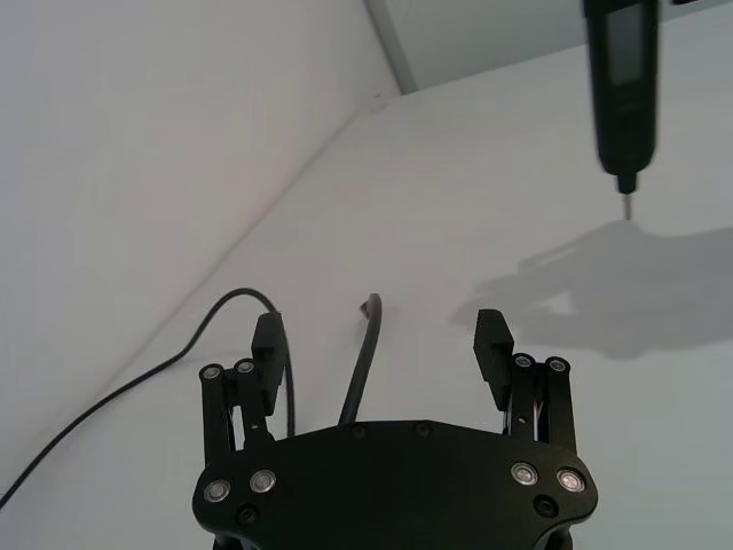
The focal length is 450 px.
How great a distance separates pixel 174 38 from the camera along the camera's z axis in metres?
0.48

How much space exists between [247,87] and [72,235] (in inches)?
12.05

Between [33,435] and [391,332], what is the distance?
28.7cm

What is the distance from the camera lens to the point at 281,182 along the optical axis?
632 mm

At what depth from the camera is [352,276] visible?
41.0 cm

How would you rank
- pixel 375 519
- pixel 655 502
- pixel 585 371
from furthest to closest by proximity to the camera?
pixel 585 371, pixel 655 502, pixel 375 519

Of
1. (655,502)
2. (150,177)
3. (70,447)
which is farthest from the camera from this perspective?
(150,177)

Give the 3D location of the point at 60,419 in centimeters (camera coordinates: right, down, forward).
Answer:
(-24.7, 11.6, 36.1)

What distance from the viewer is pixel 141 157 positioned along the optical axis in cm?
43.8

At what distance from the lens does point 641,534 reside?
182mm

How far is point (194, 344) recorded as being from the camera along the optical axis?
0.40 meters

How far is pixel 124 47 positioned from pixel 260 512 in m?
0.47

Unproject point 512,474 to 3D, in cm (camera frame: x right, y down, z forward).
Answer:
(3.4, 4.5, 10.2)

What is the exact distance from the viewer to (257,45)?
596 mm

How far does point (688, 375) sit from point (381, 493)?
0.675 feet

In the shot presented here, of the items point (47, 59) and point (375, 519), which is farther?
point (47, 59)

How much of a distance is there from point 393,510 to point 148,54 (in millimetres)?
498

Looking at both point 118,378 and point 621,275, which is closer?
point 621,275

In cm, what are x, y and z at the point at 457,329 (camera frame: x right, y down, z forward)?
(6.4, 3.6, 31.4)

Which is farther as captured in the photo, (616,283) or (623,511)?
(616,283)

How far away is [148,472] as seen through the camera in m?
0.30

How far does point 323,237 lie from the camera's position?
0.49 metres

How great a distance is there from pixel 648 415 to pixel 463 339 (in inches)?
4.54
